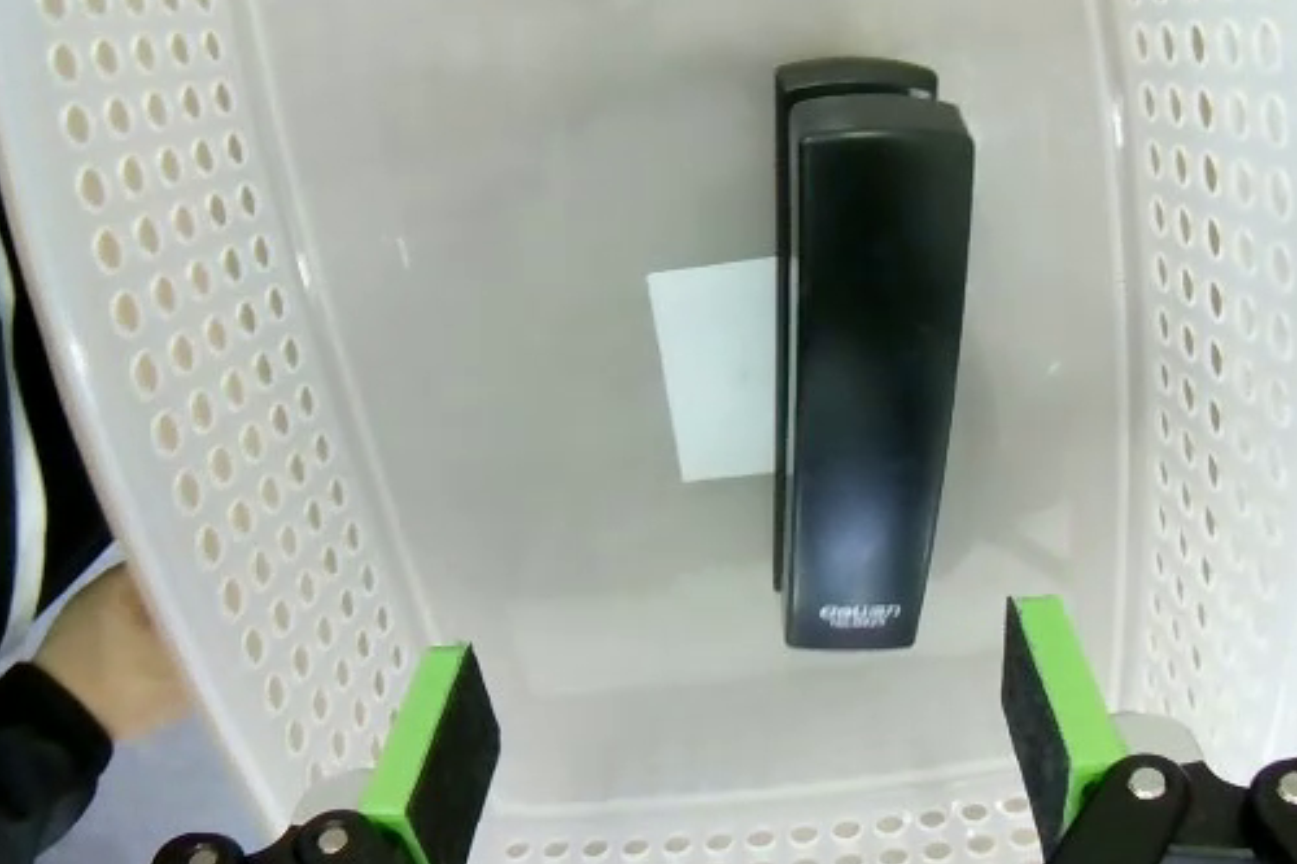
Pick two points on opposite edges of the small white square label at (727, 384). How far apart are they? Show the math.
True size ≈ 4.9 cm
Edges: (711, 268), (740, 476)
Size in the image = √((740 - 711)² + (476 - 268)²) = 210 px
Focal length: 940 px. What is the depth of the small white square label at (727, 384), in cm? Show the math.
Depth = focal length × true size / size in the image = 940 × 4.9 / 210 = 21.9 cm
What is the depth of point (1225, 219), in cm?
14.4
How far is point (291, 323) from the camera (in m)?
0.202
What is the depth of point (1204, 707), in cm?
17.8
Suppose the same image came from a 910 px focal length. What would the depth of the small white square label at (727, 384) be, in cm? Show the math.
Depth = focal length × true size / size in the image = 910 × 4.9 / 210 = 21.2 cm
